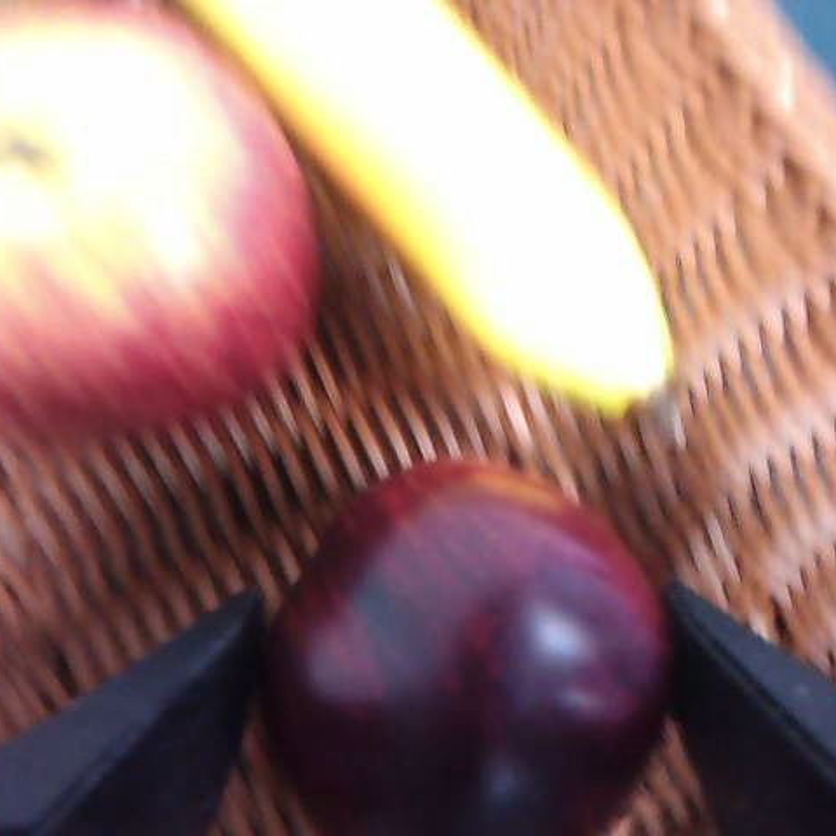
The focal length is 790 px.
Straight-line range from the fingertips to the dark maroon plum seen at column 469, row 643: 3.0 centimeters.
